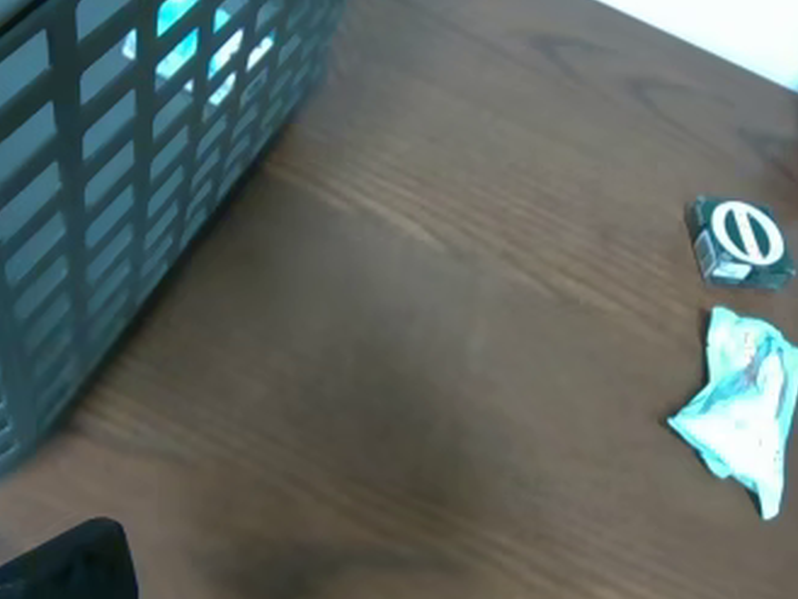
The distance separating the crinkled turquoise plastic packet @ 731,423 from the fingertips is 37 cm.
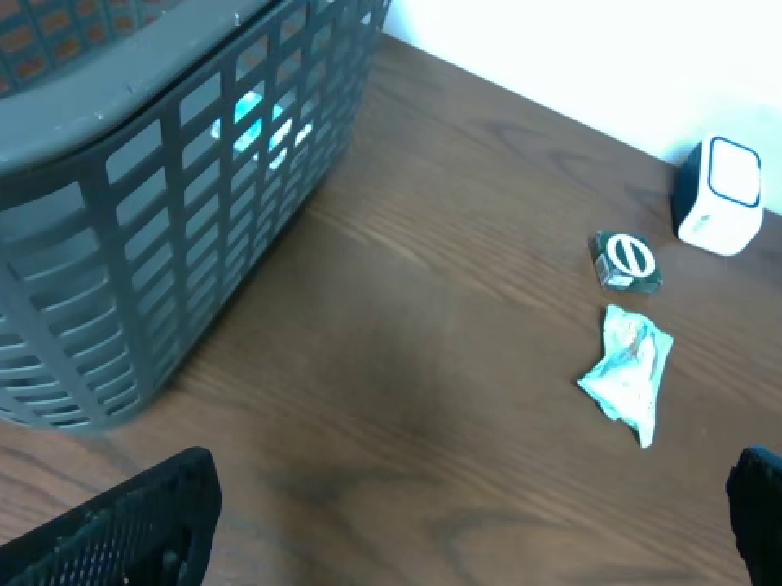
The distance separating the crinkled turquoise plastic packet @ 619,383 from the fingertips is 37 cm.
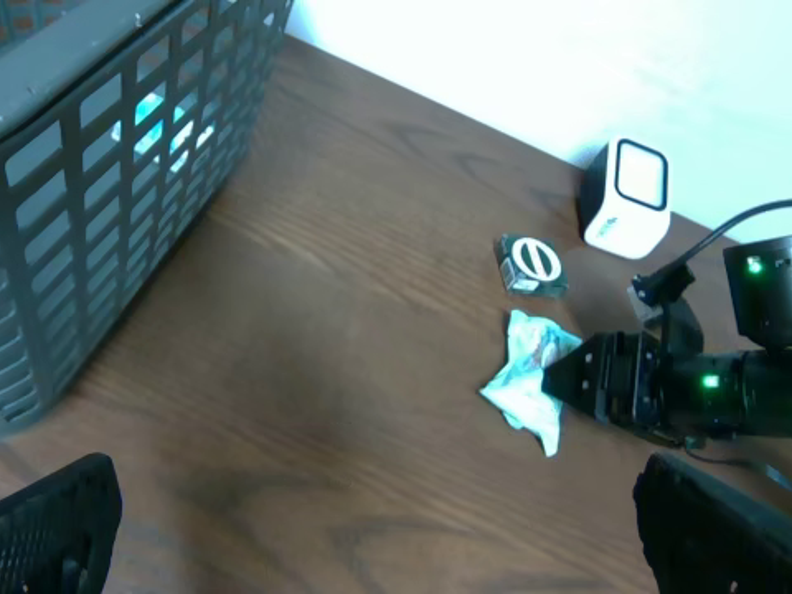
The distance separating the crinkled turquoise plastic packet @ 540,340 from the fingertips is 42 cm.
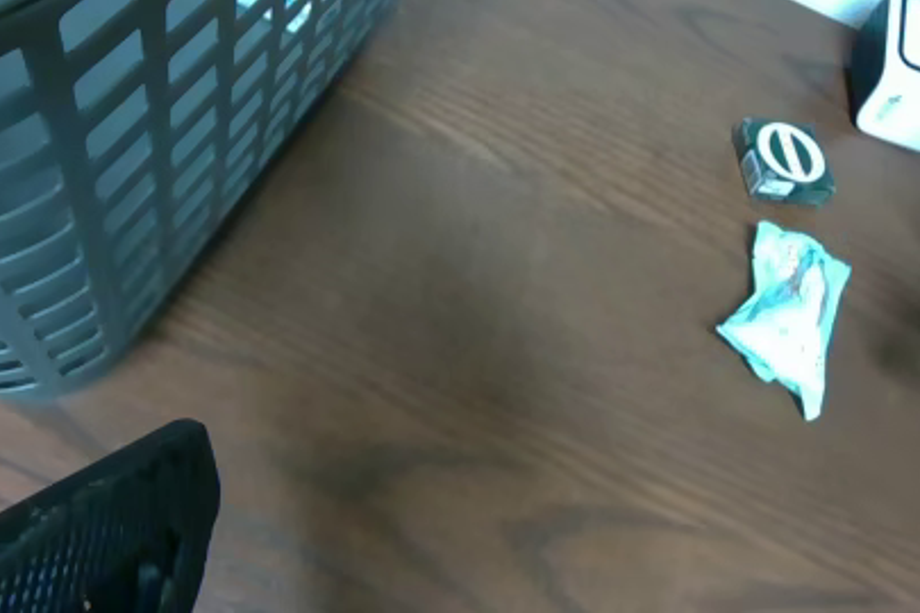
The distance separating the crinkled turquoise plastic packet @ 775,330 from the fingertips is 37 cm.
